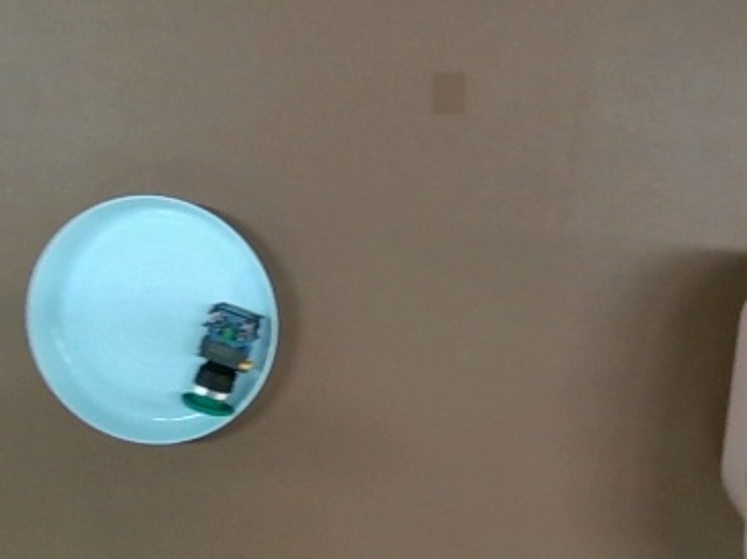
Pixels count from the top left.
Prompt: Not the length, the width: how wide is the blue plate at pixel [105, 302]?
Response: Approx. 18.7 cm.

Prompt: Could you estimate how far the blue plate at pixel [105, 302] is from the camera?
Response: Approx. 59.2 cm.

